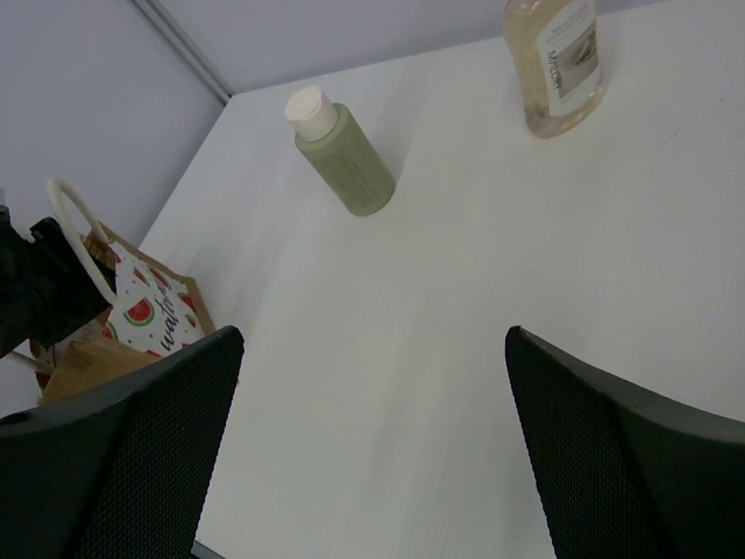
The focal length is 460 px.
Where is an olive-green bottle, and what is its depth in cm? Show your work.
Pixel: (330, 136)
Edge pixels: (294, 94), (385, 204)
Size in the image = √((385 − 294)² + (204 − 94)²) = 143 px
Physical size ≈ 16.2 cm
Depth = focal length × physical size ÷ size in the image = 460 × 16.2 ÷ 143 = 52.1 cm
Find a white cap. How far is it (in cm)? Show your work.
Pixel: (311, 113)
Edge pixels: (295, 93), (326, 134)
Size in the image = √((326 − 295)² + (134 − 93)²) = 51 px
Physical size ≈ 5.5 cm
Depth = focal length × physical size ÷ size in the image = 460 × 5.5 ÷ 51 = 49.6 cm
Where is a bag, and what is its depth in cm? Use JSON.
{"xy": [156, 315], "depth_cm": 49.6}
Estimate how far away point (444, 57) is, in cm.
65.9
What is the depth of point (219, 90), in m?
0.915
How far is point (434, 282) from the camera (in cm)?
47.3
